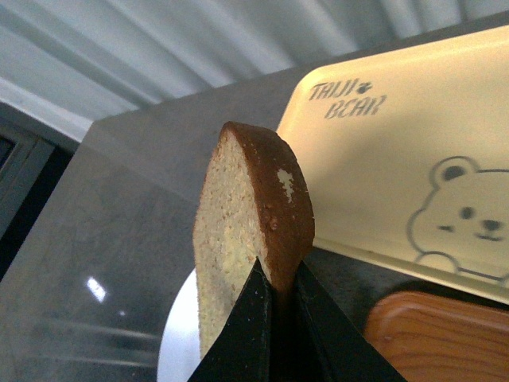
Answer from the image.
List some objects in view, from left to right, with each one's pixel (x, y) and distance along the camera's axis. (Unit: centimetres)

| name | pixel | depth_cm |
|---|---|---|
| white plate | [179, 352] | 32.9 |
| yellow bear tray | [402, 156] | 27.4 |
| brown wooden tray | [426, 337] | 20.4 |

